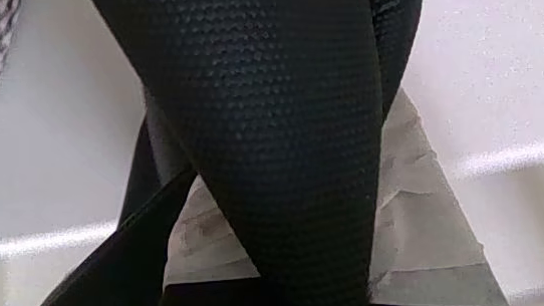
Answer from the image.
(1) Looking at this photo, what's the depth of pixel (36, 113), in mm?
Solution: Maybe 453 mm.
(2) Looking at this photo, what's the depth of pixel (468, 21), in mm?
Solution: Maybe 561 mm.
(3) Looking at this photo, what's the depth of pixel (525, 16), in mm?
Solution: Maybe 572 mm.
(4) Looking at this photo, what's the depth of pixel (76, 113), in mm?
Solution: Maybe 458 mm.
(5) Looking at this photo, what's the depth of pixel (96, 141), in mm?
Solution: Maybe 448 mm.
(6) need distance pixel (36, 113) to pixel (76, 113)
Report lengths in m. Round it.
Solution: I'd say 0.03 m.
